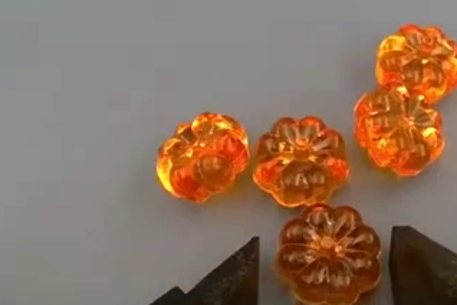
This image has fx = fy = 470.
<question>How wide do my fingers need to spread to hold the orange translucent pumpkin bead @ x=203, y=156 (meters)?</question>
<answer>Approx. 0.025 m</answer>
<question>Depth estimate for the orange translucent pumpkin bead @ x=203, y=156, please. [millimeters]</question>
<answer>Approx. 114 mm</answer>
